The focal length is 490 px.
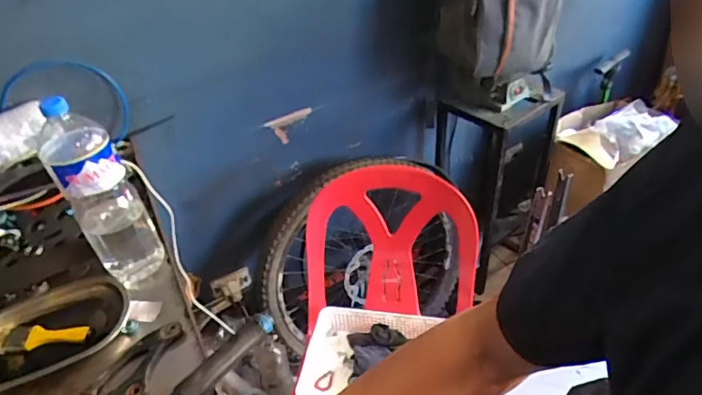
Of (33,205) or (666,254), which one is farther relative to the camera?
(33,205)

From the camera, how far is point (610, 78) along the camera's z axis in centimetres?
172.2

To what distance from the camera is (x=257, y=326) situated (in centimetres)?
66.3

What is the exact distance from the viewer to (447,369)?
422mm

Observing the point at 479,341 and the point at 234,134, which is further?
the point at 234,134

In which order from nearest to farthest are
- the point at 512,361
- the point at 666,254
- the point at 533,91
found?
the point at 666,254 < the point at 512,361 < the point at 533,91

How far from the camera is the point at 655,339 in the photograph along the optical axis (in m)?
0.249

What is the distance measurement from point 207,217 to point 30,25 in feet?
2.140

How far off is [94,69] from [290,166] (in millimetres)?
558

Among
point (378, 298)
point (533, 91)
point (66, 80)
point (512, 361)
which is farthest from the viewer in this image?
point (533, 91)

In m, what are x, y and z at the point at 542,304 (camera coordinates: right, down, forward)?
(0.133, 0.074, 0.338)

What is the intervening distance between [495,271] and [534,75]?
0.745 m

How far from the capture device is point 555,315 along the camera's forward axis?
33.6 centimetres

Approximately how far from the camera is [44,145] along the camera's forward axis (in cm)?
69.3

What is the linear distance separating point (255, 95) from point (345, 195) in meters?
0.316

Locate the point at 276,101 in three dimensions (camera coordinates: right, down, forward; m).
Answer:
(-0.181, -0.233, 1.216)

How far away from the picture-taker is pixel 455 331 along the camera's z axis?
1.388ft

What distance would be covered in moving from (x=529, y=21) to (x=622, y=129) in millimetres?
580

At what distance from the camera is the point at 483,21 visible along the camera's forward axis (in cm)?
112.8

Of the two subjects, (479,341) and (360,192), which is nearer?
(479,341)

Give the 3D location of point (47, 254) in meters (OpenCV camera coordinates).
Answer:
(-0.485, 0.092, 0.812)

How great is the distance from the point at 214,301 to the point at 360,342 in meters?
0.557

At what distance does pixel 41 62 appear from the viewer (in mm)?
960
